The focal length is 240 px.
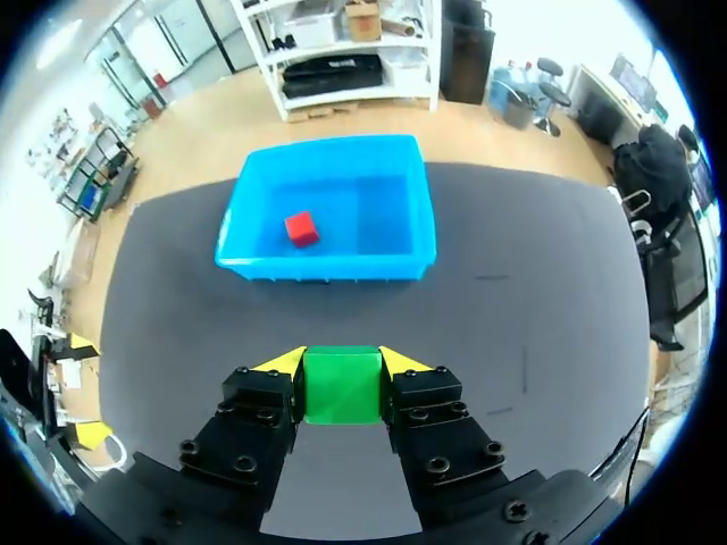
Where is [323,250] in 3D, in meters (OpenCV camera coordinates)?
(-0.034, -0.018, 0.297)

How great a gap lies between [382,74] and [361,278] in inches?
65.22

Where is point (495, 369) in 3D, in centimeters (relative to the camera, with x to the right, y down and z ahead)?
(16.3, 11.8, 21.6)

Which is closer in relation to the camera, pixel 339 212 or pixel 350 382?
pixel 350 382

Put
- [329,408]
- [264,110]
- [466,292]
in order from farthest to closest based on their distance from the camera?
1. [264,110]
2. [466,292]
3. [329,408]

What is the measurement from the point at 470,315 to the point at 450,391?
0.660 feet

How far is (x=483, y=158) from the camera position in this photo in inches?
46.24

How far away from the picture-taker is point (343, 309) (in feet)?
0.886

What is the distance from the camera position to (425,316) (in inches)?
9.98

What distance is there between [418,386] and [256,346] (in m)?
0.245

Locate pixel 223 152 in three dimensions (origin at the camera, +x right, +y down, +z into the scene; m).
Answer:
(-0.989, -0.871, 1.536)

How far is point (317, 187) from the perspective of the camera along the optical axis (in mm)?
333

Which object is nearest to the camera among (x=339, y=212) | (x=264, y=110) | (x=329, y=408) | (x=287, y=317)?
(x=329, y=408)

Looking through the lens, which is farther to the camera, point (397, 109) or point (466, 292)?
point (397, 109)

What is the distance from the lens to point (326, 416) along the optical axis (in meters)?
0.085

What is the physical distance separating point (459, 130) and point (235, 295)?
1.603 meters

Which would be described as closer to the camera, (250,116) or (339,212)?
(339,212)

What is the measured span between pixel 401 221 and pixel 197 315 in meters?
0.311

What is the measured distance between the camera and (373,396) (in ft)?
0.291

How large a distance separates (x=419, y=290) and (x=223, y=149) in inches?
76.04

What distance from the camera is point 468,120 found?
4.289 ft

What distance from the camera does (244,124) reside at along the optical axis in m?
1.629

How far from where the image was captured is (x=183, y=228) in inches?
13.97
